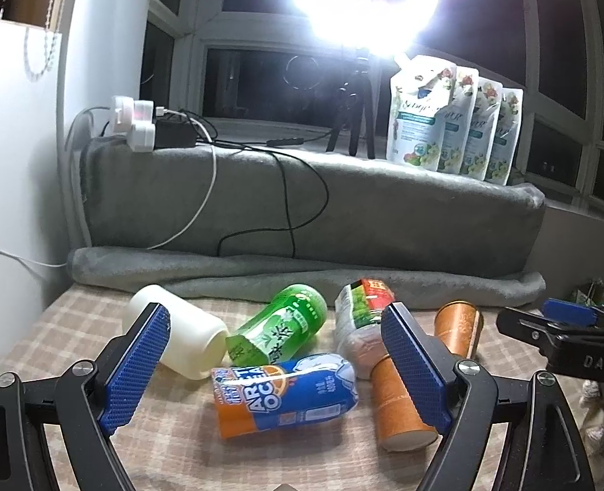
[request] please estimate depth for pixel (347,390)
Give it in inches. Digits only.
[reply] 9.3
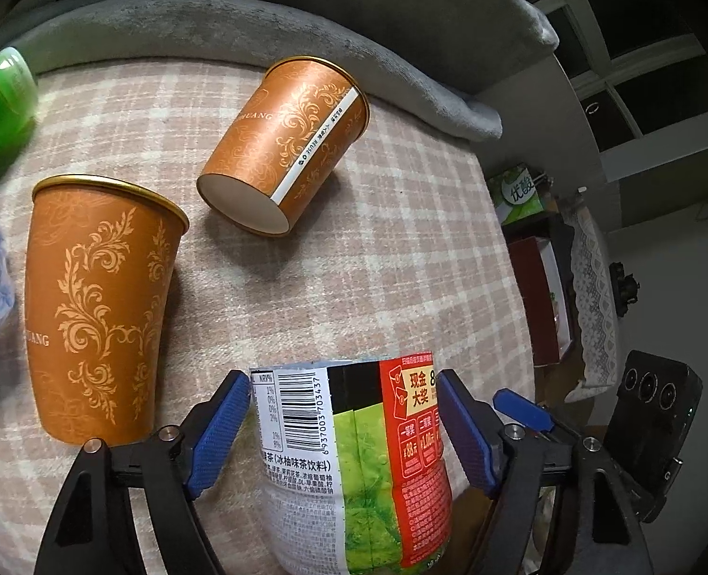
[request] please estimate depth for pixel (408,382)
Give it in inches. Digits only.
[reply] 3.7
